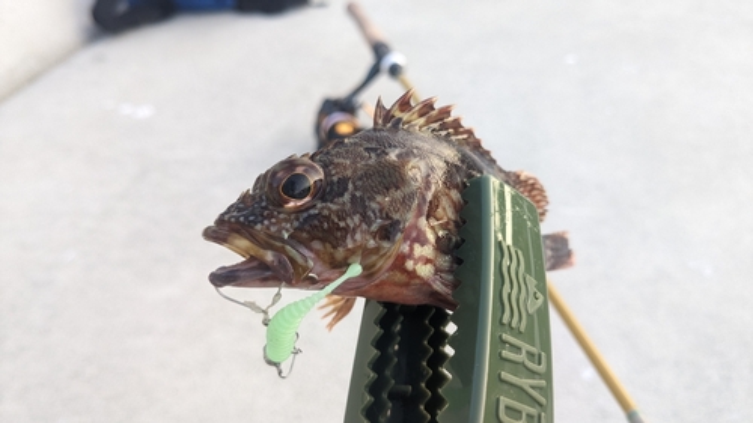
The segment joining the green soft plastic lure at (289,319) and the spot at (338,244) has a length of 2.6 centimeters.
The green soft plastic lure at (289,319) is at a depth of 23.2 centimeters.
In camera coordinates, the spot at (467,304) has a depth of 24.3 centimeters.
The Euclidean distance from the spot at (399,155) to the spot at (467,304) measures 5.0 centimeters.
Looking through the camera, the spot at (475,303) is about 24.1 centimeters away.
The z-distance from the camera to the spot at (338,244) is 23.1 centimeters.
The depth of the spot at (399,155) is 24.6 centimeters.
